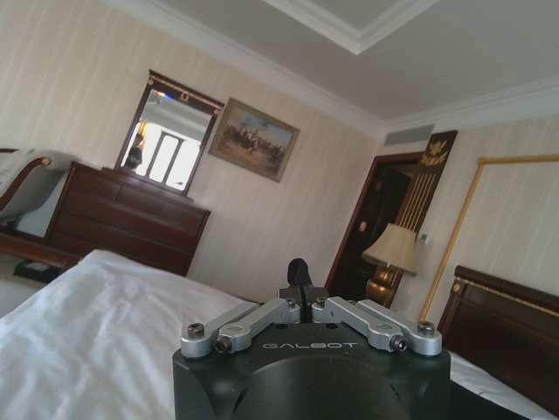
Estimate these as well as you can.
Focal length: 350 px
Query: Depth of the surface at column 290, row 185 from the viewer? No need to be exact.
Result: Approx. 376 cm.
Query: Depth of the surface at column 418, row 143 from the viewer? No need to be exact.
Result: Approx. 334 cm.
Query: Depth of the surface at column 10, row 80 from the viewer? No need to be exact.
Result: Approx. 292 cm.
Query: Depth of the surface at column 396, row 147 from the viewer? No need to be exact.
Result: Approx. 368 cm.
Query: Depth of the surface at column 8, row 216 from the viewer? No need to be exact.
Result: Approx. 254 cm.
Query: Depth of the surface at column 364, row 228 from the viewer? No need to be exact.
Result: Approx. 392 cm.
